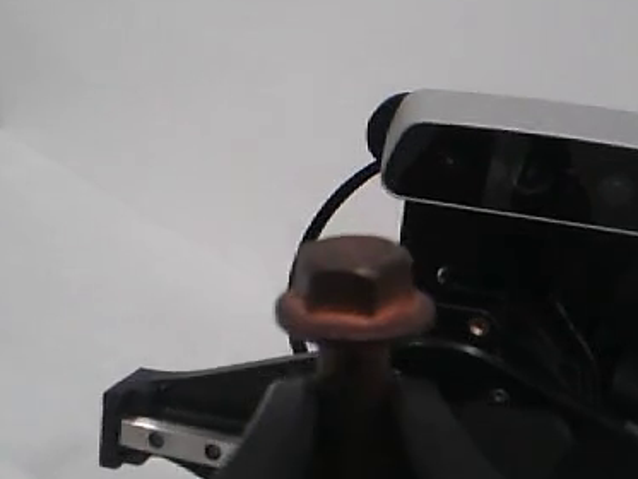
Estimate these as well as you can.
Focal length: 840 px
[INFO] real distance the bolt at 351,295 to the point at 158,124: 71.4 cm.
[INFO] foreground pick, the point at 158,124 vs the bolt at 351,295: The bolt at 351,295.
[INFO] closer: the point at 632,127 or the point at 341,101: The point at 632,127.
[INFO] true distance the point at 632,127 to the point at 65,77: 69.8 cm.
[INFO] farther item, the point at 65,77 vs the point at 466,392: The point at 65,77.
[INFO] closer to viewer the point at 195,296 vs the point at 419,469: The point at 419,469.
